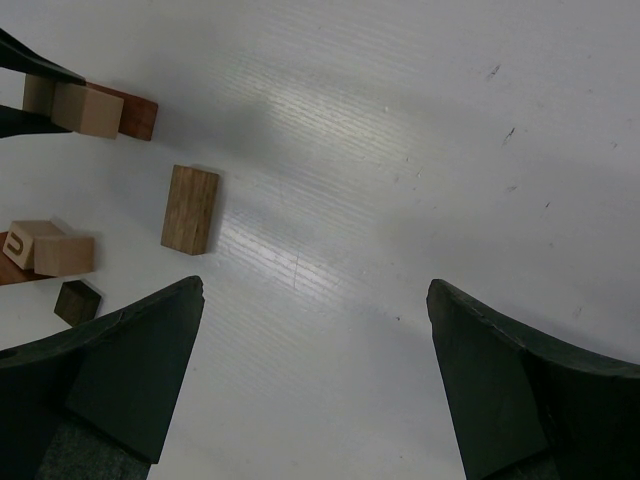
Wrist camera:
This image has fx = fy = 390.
If the two vertical halves of the frame changed places, would the tan block @ x=23, y=234 be found to the right of the centre line?
1) yes
2) no

1

After a quarter turn clockwise of the image, which of the tan cube @ x=38, y=89 or the tan block @ x=23, y=234 lies closer to the left edge?
1) the tan block
2) the tan cube

1

If y counts upward from the bottom of the image, does min(y of the tan block @ x=23, y=234, y of the tan cube @ x=38, y=89) equal the y of the tan block @ x=23, y=234?
1) no
2) yes

2

To line up the gripper with the tan block @ x=23, y=234, which way, left or right, should the gripper be moved in the camera's view?
1) left
2) right

1

